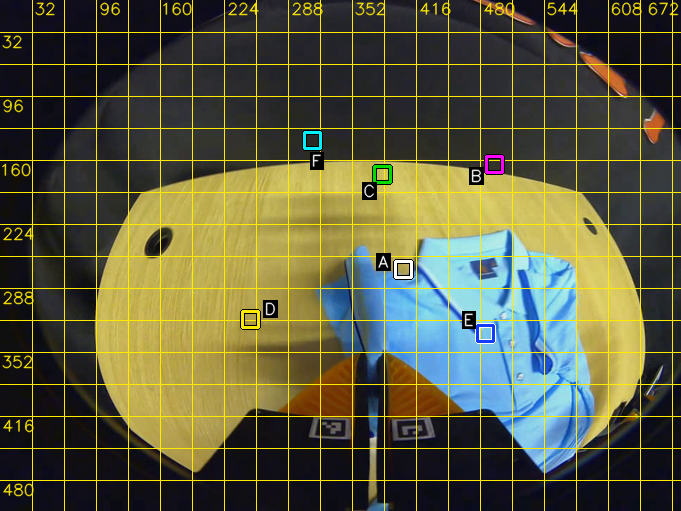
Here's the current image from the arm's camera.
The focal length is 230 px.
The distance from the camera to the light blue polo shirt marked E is 18.3 centimetres.
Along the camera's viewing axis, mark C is 32.1 centimetres out.
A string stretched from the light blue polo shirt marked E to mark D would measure 23.6 centimetres.
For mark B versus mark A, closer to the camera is mark A.
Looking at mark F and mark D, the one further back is mark F.
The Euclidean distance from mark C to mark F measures 12.0 centimetres.
